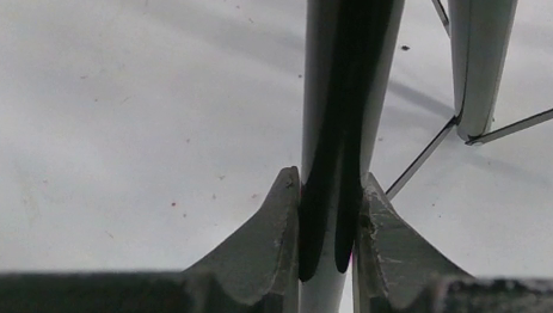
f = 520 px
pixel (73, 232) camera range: 37.1 cm
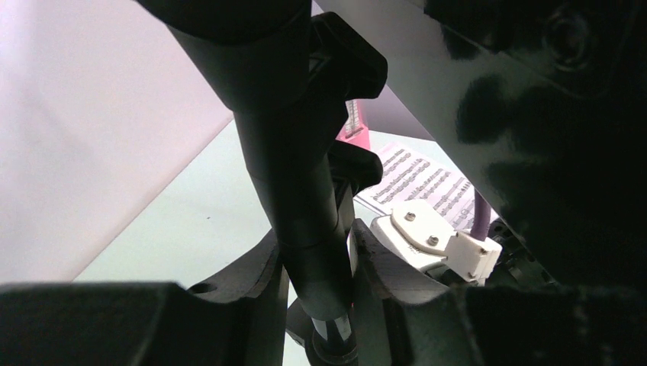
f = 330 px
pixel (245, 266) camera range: 8.9 cm
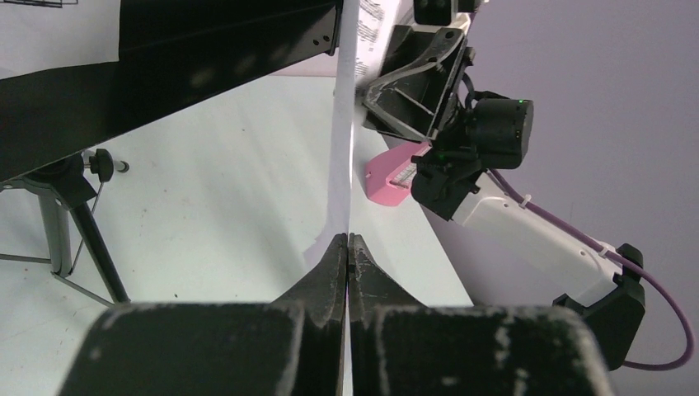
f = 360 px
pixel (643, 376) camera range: 69.6 cm
